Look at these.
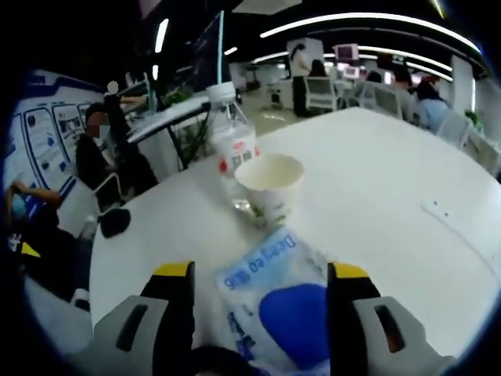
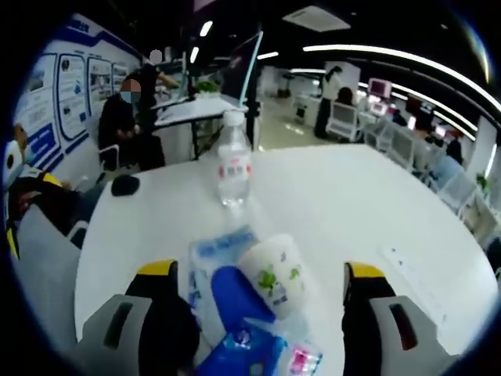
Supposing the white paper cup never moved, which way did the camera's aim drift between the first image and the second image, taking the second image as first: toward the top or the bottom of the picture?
the bottom
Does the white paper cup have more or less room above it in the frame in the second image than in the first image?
more
